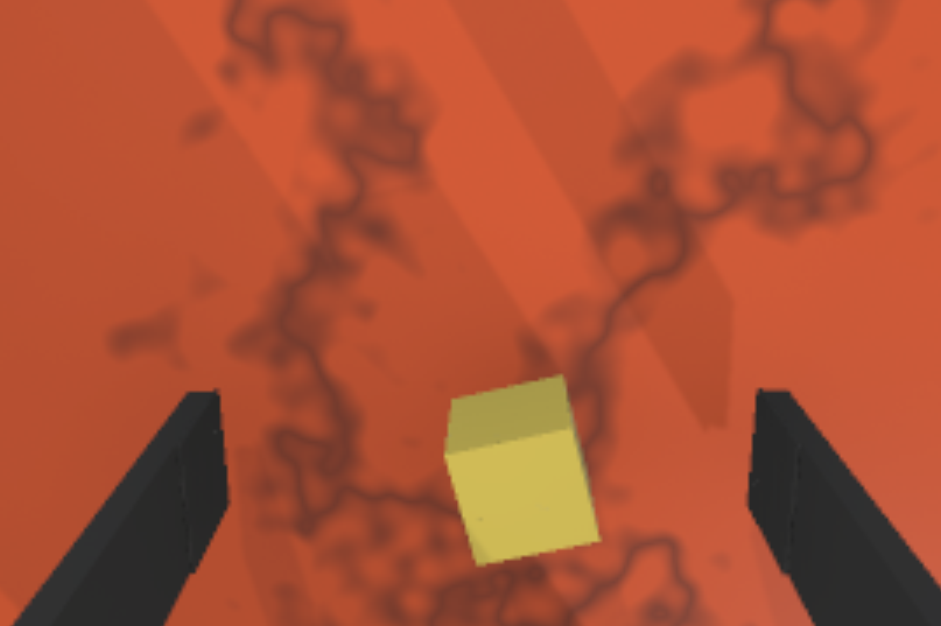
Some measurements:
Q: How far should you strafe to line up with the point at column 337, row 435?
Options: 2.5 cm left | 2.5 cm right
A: 2.5 cm left
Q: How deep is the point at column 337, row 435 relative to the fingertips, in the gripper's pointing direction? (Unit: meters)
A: 0.007 m.
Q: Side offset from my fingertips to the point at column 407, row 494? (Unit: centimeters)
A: 1.4 cm left.
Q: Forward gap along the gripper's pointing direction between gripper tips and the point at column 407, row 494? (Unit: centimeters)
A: 0.7 cm.
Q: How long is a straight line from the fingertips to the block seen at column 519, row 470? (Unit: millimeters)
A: 13 mm.
